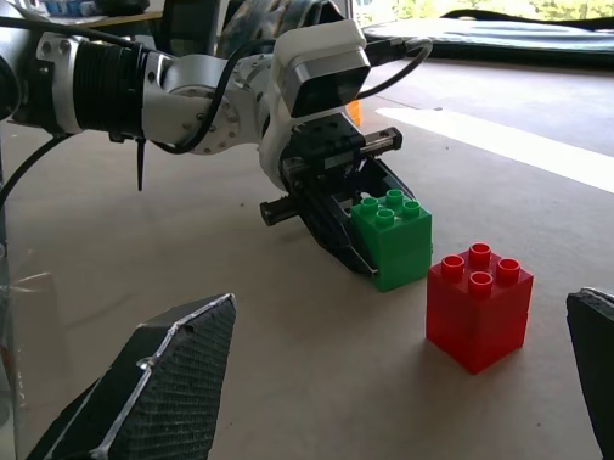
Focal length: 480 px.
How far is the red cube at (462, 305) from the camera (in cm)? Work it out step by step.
Physical span ≈ 4.3 cm
Endpoints: (427, 301), (528, 315)
Span in pixels = √((528 − 427)² + (315 − 301)²) = 102 px
Distance from the camera = focal length × physical span / span in pixels = 480 × 4.3 / 102 = 20.2 cm
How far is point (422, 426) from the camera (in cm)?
18.1
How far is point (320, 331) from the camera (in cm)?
23.0
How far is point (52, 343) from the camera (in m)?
0.235
